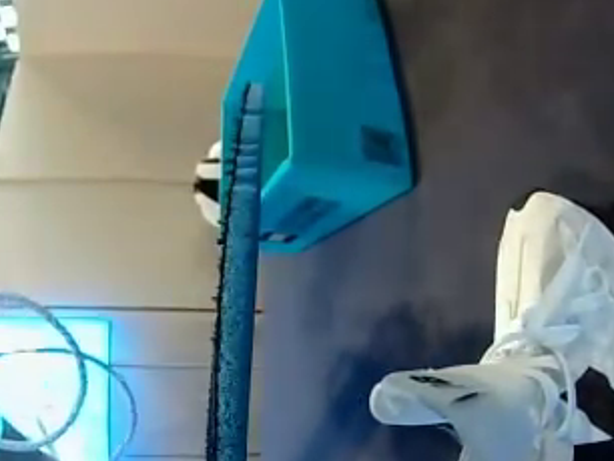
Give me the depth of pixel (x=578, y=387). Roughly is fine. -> It's about 0.17 m away.
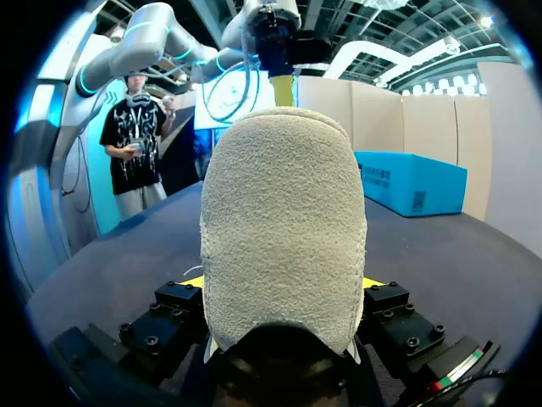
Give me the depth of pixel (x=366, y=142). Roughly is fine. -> It's about 1.85 m away.
